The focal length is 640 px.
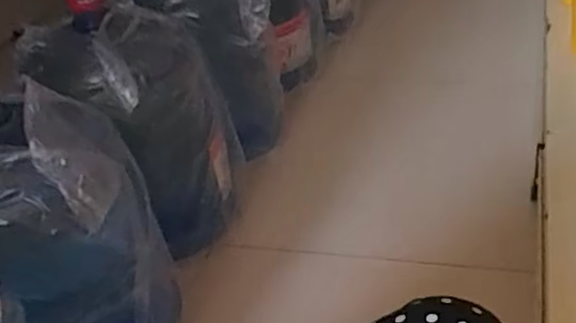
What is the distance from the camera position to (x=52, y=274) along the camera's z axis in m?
0.821

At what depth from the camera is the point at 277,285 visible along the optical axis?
111.4 cm

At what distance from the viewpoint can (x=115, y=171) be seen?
0.836 meters

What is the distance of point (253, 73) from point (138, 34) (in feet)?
1.034

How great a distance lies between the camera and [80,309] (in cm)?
85.8

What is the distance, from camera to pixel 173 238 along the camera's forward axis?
108.7cm

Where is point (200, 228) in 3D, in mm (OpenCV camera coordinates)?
(-144, 116, 1134)

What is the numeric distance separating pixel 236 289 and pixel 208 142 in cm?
25.7

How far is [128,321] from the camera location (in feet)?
2.900

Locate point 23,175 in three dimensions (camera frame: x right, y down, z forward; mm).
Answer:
(-287, 18, 763)

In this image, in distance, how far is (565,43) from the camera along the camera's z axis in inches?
49.38

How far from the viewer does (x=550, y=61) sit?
126.0 cm

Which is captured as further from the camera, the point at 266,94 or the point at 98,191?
the point at 266,94

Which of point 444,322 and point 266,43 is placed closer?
point 444,322

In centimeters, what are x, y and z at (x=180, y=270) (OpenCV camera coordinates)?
(-17.1, 18.2, 109.0)

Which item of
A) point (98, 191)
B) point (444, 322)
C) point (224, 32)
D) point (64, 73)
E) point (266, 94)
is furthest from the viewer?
point (266, 94)

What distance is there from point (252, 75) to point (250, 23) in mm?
111

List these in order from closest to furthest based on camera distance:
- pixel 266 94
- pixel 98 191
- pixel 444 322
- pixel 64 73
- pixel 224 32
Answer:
1. pixel 444 322
2. pixel 98 191
3. pixel 64 73
4. pixel 224 32
5. pixel 266 94

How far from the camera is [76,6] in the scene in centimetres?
99.9

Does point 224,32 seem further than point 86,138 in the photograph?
Yes

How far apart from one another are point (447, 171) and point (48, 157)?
2.981 ft

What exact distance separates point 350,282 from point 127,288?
15.28 inches

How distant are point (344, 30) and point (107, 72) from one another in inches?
33.75
